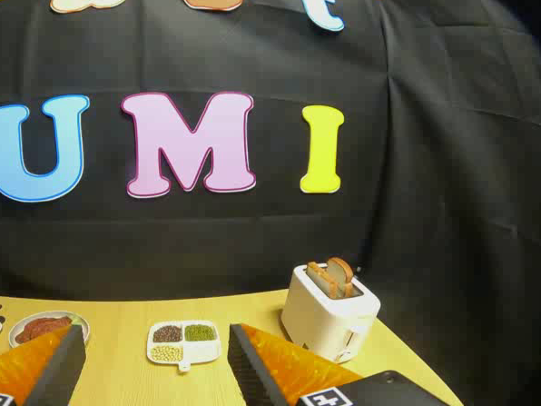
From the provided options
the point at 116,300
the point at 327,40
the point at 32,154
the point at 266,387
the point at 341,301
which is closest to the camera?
the point at 266,387

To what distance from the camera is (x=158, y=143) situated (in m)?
0.695

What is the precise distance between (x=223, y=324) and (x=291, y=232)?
0.370 meters

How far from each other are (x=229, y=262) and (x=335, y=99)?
653 mm

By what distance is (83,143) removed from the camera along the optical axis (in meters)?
0.618

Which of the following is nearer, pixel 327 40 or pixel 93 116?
pixel 93 116

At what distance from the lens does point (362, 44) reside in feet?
2.947

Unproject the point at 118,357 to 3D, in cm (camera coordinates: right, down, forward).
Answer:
(-28.5, 37.4, 48.0)

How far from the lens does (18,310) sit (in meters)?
0.548

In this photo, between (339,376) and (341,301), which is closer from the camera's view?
(339,376)

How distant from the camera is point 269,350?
0.386 feet

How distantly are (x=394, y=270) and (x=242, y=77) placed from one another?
0.894 m

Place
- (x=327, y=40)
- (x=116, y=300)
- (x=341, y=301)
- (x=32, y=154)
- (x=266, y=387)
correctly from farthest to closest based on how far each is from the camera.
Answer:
(x=327, y=40)
(x=116, y=300)
(x=32, y=154)
(x=341, y=301)
(x=266, y=387)

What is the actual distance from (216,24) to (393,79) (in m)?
0.659

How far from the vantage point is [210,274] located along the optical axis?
820mm

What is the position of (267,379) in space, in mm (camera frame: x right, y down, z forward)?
(5, 73, 93)

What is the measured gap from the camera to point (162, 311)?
699 mm

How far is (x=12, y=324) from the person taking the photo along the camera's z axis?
1.555 ft

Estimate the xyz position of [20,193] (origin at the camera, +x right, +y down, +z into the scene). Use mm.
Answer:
(-636, -36, 571)

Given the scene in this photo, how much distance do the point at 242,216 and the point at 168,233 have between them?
21.1 centimetres

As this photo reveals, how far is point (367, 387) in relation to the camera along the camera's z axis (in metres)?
0.078

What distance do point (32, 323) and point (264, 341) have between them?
2.260 ft

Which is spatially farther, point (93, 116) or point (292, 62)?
point (292, 62)
